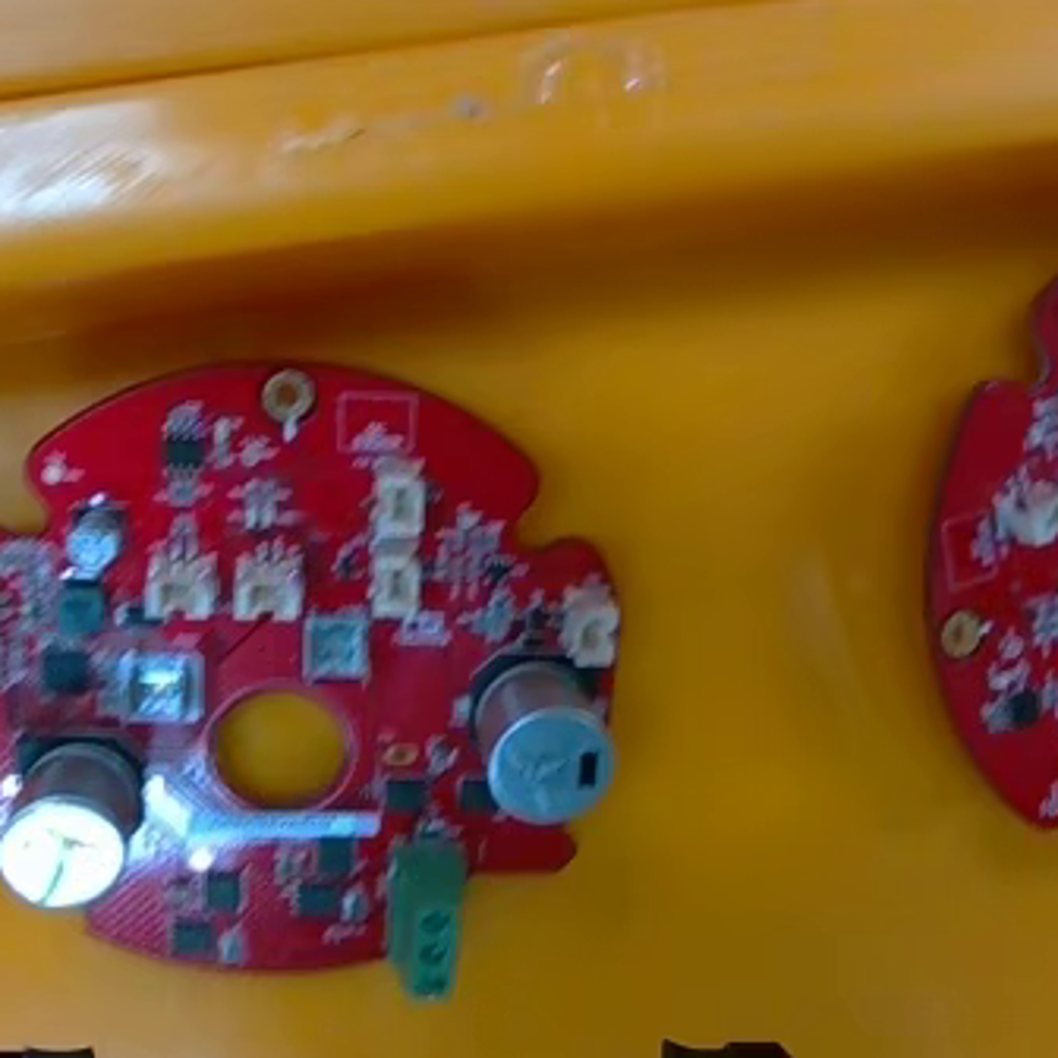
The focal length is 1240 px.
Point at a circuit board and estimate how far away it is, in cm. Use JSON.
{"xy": [168, 555], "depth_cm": 16.2}
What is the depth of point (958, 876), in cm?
19.1
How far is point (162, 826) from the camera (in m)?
0.175
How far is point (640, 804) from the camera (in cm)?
18.5
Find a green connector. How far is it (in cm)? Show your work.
Pixel: (426, 886)
Opposite edges: (417, 996), (430, 842)
Size in pixels = √((430 - 417)² + (996 - 842)²) = 155 px
True size ≈ 2.1 cm
Distance from the camera = focal length × true size / size in pixels = 1240 × 2.1 / 155 = 16.8 cm
